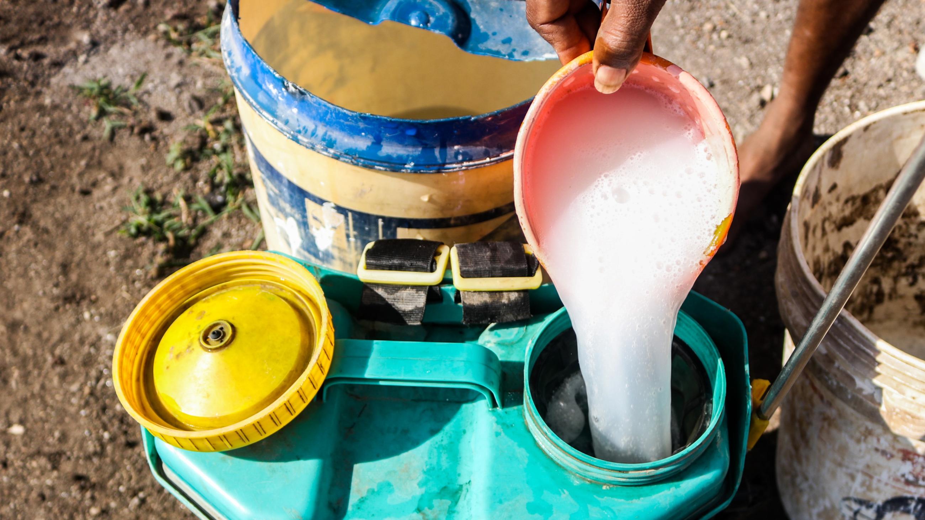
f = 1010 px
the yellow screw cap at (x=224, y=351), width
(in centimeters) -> Approximately 14.0 centimeters.
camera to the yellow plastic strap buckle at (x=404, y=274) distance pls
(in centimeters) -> Around 67.4 centimeters.
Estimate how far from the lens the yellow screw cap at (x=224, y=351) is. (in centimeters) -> 61.4 centimeters, roughly.
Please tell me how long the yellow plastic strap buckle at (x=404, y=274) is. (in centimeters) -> around 6.0 centimeters
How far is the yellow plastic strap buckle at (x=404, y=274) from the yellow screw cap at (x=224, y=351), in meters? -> About 0.130 meters apart.
